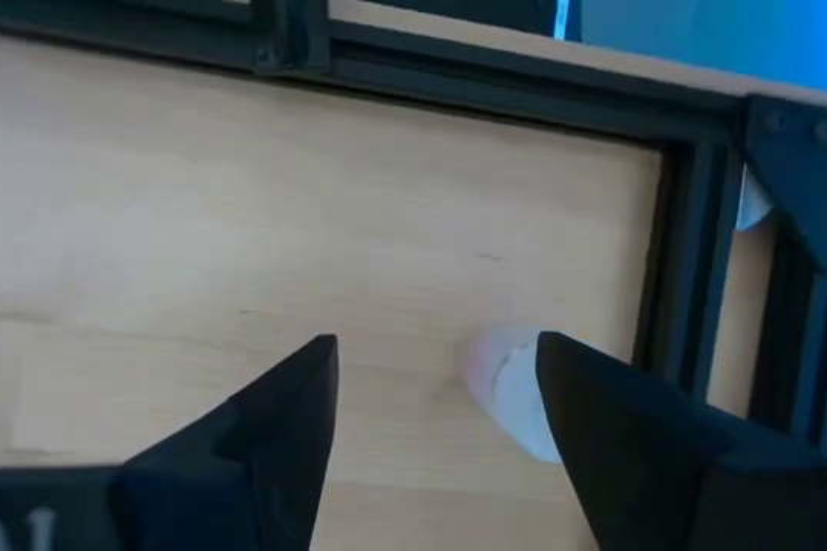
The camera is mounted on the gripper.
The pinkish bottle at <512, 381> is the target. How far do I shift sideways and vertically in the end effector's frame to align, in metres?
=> right 0.026m, down 0.025m
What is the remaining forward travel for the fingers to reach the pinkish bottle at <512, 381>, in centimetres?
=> approx. 3.2cm
